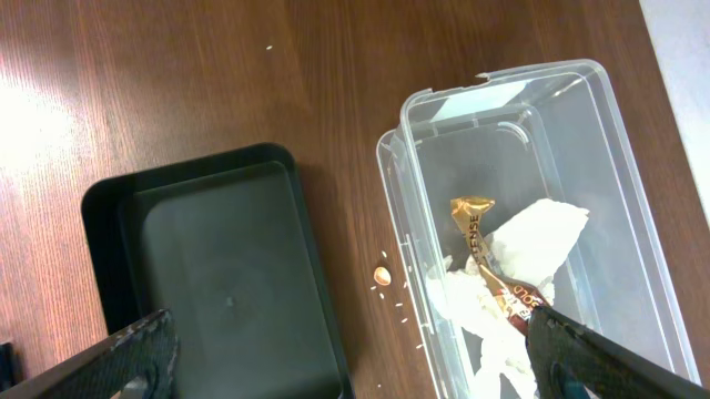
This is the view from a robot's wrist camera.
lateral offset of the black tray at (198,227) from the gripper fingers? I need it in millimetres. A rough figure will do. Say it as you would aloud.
Left: one hundred fifty-five millimetres.
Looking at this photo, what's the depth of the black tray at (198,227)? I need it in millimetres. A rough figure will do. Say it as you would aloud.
Three hundred fifty-two millimetres.
